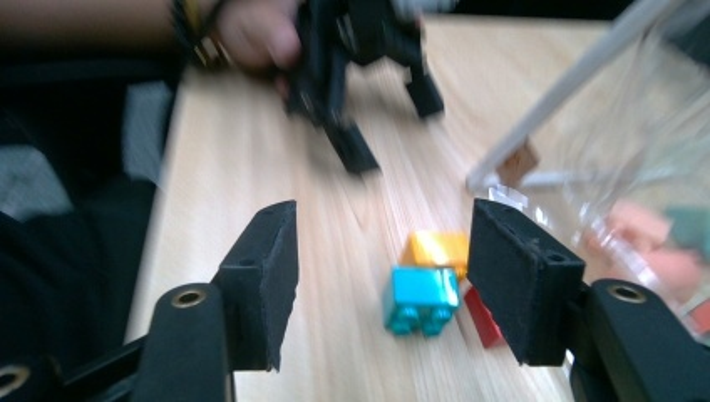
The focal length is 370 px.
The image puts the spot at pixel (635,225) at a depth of 213 mm.
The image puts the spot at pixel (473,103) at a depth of 343 mm.
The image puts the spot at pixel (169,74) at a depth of 319 mm.
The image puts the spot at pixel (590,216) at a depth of 259 mm.
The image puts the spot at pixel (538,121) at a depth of 205 mm.
